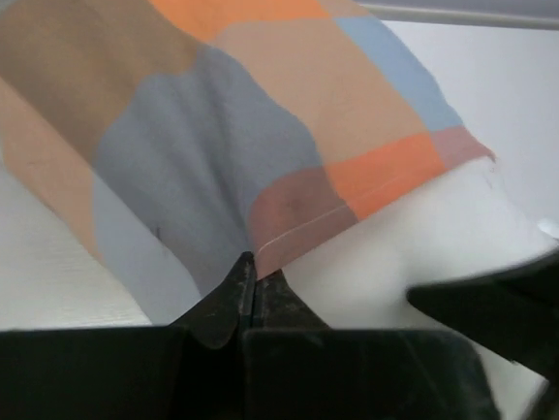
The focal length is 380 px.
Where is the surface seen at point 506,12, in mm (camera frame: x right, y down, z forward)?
(378, -329, 636)

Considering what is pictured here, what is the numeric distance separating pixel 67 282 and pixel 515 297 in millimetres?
350

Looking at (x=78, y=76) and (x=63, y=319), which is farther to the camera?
(x=63, y=319)

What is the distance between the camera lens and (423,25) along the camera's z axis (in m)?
0.58

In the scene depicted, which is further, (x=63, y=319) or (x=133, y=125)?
(x=63, y=319)

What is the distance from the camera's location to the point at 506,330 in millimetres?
184

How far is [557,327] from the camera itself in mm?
164

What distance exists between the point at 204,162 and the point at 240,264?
5.07 inches

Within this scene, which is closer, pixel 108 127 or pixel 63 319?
pixel 108 127

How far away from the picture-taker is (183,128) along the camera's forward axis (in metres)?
0.25

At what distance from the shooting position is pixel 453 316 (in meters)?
0.21

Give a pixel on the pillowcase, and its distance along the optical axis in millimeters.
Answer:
(206, 108), 249 millimeters

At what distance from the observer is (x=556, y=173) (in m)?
0.54

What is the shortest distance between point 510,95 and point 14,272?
0.67 meters

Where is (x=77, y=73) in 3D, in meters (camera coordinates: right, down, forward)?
(-0.139, -0.094, 0.259)

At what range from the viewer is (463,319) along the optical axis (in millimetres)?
201

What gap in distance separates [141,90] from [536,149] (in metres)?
0.54

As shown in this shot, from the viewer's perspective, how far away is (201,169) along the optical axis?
0.24 metres

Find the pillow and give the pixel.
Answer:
(429, 234)
